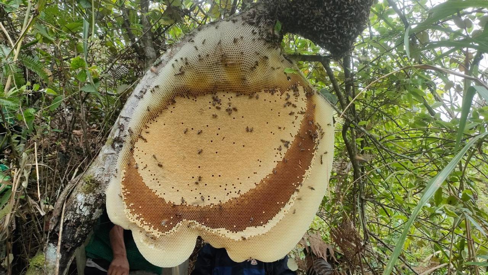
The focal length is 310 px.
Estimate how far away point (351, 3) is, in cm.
126.0
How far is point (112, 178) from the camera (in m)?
1.32
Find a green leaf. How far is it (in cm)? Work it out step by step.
Location: (464, 113)
Opposite edges: (456, 148), (471, 86)
Apparent size = √((471 - 456)² + (148 - 86)²) = 64 px
True size ≈ 20.0 cm
Depth = focal length × true size / apparent size = 310 × 20.0 / 64 = 96.9 cm
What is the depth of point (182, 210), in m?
1.36
